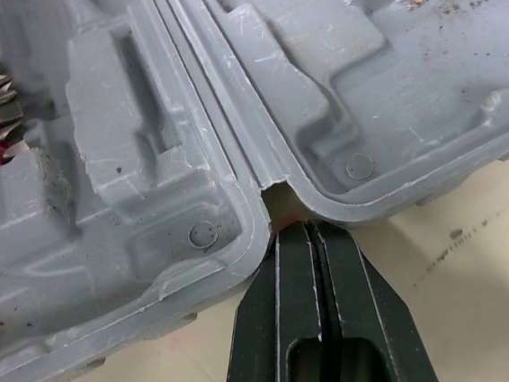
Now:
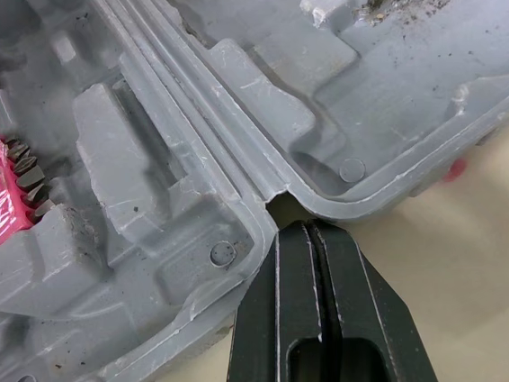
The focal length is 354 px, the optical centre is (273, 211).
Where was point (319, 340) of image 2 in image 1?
on the gripper
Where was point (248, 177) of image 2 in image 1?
moved
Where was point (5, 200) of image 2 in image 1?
out of view
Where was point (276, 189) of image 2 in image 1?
moved
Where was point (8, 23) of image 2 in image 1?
out of view
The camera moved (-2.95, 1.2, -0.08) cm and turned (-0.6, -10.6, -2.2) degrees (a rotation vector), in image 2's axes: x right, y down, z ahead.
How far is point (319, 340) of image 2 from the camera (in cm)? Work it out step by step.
In image 1: it moves with the camera, so can't triangulate
Depth by eye ≈ 5.6 cm
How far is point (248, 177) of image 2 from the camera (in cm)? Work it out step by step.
In image 1: it moved, so can't triangulate
Depth by eye ≈ 9.5 cm
